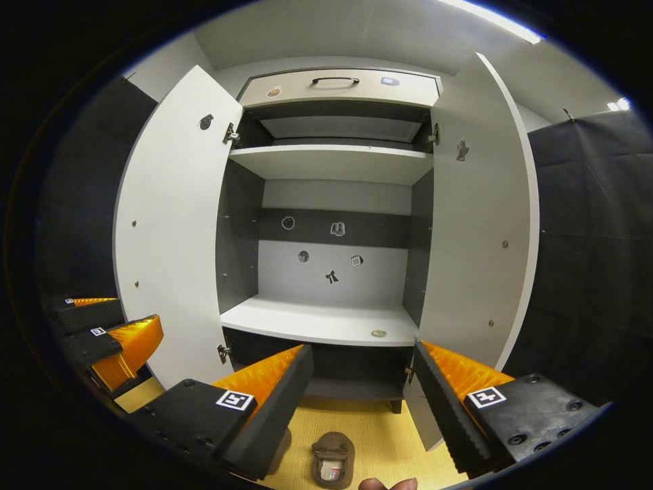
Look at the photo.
1. Please tell me the depth of the spot at pixel (389,131) as seen from the camera.
[1] 106.4 cm
[2] 14.9 cm
[3] 28.7 cm
[4] 55.2 cm
4
2. Which of the spot at pixel (194,327) and the shoe cabinet located at (324,320) is the camera farther from?
[1] the shoe cabinet located at (324,320)
[2] the spot at pixel (194,327)
1
3. If you measured straight from the shoe cabinet located at (324,320) to the spot at pixel (362,273) with a ruler, what would you get?
[1] 24.4 cm
[2] 48.8 cm
1
4. Depth reading at the spot at pixel (238,354)?
[1] 96.9 cm
[2] 54.0 cm
2
5. What depth would a depth sensor at the camera report for the spot at pixel (211,307)?
[1] 71.1 cm
[2] 194.9 cm
[3] 117.7 cm
[4] 42.9 cm
4
6. What's the camera depth reading for the spot at pixel (362,273)?
[1] 33.7 cm
[2] 70.0 cm
[3] 145.4 cm
2
